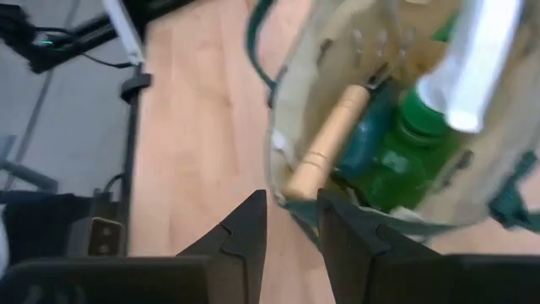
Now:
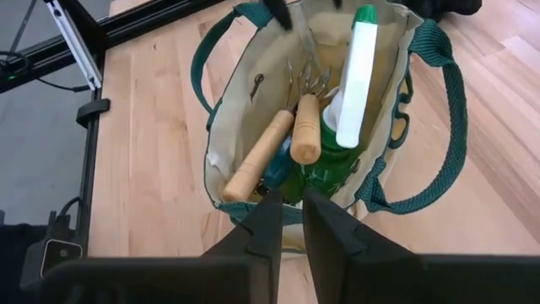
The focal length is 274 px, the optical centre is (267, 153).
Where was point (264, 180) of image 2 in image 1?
[341, 170]
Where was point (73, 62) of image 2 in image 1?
[116, 36]
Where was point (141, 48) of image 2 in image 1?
[183, 19]
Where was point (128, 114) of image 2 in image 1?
[170, 89]
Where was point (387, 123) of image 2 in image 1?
[538, 98]
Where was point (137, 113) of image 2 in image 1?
[179, 89]
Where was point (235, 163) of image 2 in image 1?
[301, 147]
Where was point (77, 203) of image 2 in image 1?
[119, 180]
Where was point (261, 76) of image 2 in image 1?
[329, 41]
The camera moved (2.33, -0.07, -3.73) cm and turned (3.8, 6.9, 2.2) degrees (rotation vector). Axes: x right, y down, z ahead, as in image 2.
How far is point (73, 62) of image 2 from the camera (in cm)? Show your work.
Same point in image 1: (116, 36)
Lens distortion: small
Corrected for the turn = (116, 36) rotated by (-3.8, -6.9, -2.2) degrees = (70, 55)
Disparity in y = 55 - 62 = -7 px, too small to triangulate
Depth: about 55.0 cm
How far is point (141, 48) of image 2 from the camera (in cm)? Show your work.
Same point in image 1: (183, 19)
Lens distortion: small
Corrected for the turn = (183, 19) rotated by (-3.8, -6.9, -2.2) degrees = (144, 39)
Disparity in y = 39 - 48 = -9 px, too small to triangulate
Depth: about 51.7 cm
